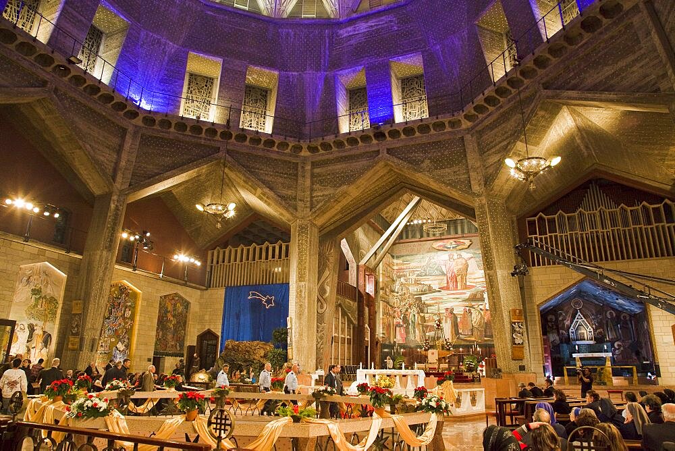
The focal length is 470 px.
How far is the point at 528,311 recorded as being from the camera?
47.8 ft

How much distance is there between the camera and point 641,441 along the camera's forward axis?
4.51 metres

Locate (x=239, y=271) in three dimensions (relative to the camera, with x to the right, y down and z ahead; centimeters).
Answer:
(-384, 182, 1858)

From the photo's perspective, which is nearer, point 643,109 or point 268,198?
point 643,109

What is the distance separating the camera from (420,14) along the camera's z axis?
1487 cm

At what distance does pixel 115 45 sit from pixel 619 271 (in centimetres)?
1591

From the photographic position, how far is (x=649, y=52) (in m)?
9.24

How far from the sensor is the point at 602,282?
11.9 metres

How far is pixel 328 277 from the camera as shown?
16.5 m

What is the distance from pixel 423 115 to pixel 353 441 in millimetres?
11687

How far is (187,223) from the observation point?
18141 mm

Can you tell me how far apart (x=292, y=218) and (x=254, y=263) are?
145 inches

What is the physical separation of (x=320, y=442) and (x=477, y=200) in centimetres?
902

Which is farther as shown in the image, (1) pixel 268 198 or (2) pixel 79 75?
(1) pixel 268 198

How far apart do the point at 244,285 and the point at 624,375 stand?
540 inches

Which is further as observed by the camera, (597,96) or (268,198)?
(268,198)

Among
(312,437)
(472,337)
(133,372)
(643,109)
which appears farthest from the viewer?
(472,337)

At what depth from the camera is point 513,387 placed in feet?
39.6

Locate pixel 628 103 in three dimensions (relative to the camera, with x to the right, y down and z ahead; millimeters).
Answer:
(6151, -2579, 9992)

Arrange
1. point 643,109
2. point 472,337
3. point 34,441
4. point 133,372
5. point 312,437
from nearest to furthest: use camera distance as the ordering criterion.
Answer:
point 34,441 → point 312,437 → point 643,109 → point 133,372 → point 472,337

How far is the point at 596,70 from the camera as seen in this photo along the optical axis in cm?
1050

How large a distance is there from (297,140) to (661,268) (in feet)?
37.7

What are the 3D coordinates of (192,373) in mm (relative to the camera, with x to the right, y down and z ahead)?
(-5311, 5409, 17234)
